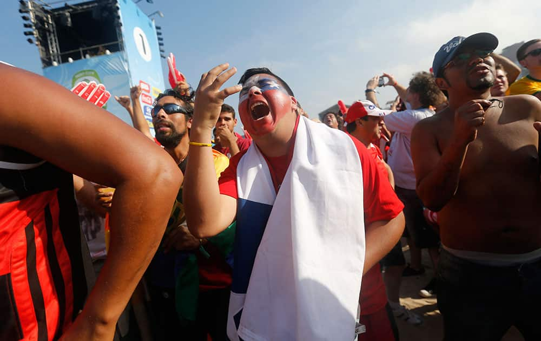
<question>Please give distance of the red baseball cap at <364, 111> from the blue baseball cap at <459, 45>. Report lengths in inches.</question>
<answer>~34.3 inches</answer>
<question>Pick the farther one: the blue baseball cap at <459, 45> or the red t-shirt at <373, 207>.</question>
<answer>the blue baseball cap</answer>
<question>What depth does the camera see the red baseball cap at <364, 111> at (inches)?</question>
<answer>~82.6 inches</answer>
